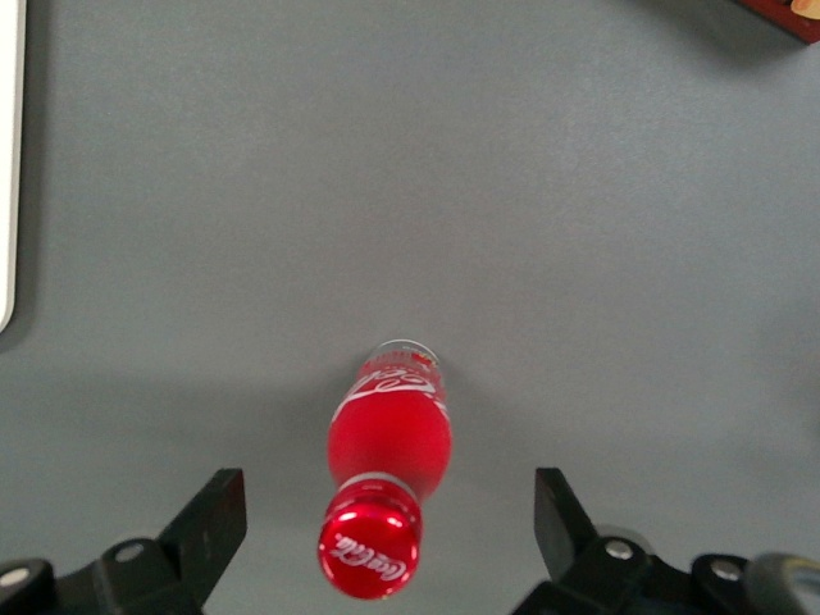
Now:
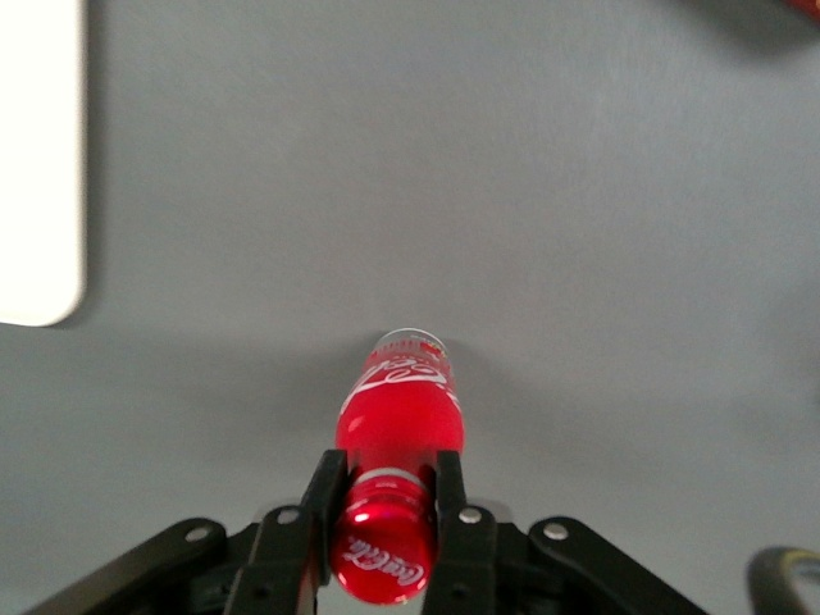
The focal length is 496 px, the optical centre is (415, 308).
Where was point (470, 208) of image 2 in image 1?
[438, 223]
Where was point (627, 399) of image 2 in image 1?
[612, 429]
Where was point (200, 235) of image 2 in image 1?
[147, 252]
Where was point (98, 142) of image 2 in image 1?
[37, 153]
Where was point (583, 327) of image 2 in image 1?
[563, 351]
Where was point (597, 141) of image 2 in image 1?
[571, 153]
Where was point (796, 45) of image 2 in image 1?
[771, 56]
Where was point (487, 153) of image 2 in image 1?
[455, 165]
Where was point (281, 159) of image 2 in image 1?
[235, 172]
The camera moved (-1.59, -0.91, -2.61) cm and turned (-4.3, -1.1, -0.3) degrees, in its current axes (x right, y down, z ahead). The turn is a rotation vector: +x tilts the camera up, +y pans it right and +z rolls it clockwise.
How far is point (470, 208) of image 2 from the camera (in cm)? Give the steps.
Same point in image 1: (438, 223)
Lens distortion: small
With the camera's turn undone = (438, 223) rotated by (4.3, 1.1, 0.3) degrees = (449, 184)
Shift in y = 184 - 208 = -24 px
Pixels from centre = 184 - 308 = -124 px
Depth = (focal length * move down - pixels from centre * move ahead) / shift = (496 * (-0.91) - (-124) * (-2.61)) / (-24) = (-451.36 - 323.64) / (-24) = -775 / (-24) = 32.3 cm
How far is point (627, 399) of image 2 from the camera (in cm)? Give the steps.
Same point in image 1: (612, 429)
Lens distortion: small
With the camera's turn undone = (612, 429) rotated by (4.3, 1.1, 0.3) degrees = (619, 392)
Shift in x = 619 - 627 = -8 px, too small to triangulate
Estimated depth ≈ 35.0 cm
